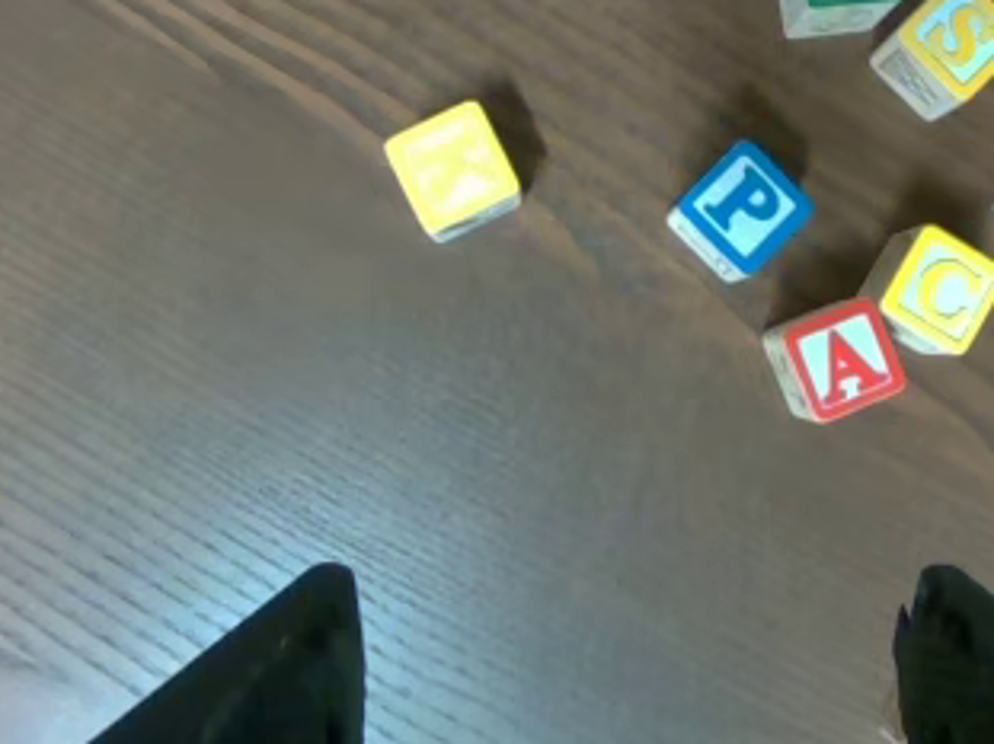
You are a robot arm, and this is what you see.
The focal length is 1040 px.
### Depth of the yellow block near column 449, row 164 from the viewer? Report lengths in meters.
around 0.30 m

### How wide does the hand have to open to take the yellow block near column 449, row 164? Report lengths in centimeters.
around 3 cm

